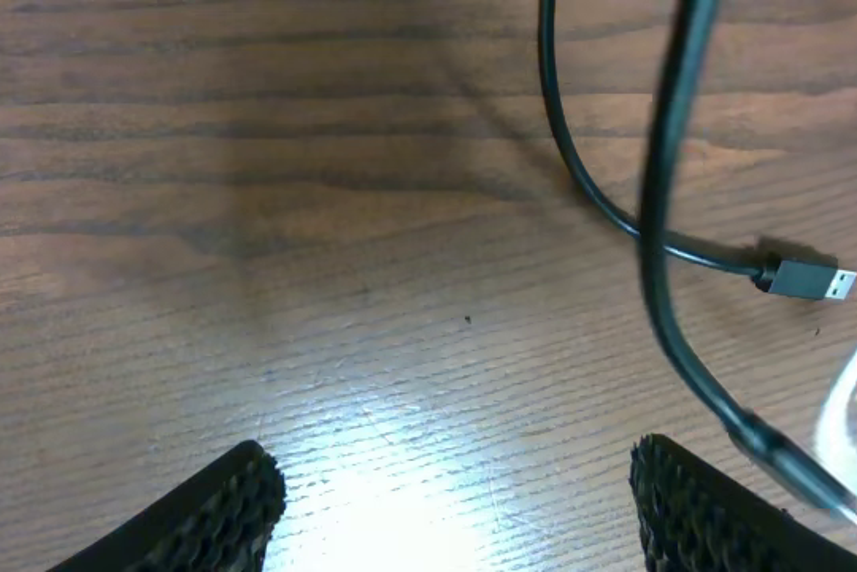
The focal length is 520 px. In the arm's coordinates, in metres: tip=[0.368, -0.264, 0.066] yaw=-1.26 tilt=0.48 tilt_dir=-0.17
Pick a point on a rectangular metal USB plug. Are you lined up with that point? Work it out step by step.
Rectangular metal USB plug: pixel (807, 280)
Where the gripper would land: (397, 385)
Offset right in the image ≈ 0.151 m
Offset up in the image ≈ 0.035 m
Image right, in the arm's axes = (cos(yaw), sin(yaw)) = (cos(-1.26), sin(-1.26)) = (0.306, -0.952)
Image up, in the arm's axes = (-sin(yaw), cos(yaw)) = (0.952, 0.306)
Move = offset right × image right + offset up × image up = 0.151 × (0.306, -0.952) + 0.035 × (0.952, 0.306) = (0.080, -0.133) m
Target = tip + move = (0.368, -0.264) + (0.080, -0.133) = (0.448, -0.397) m
Length of the move = √(0.080² + (-0.133)²) = 0.155 m
Lined up (within 0.02 m)? 0.155 ≥ 0.02, so no
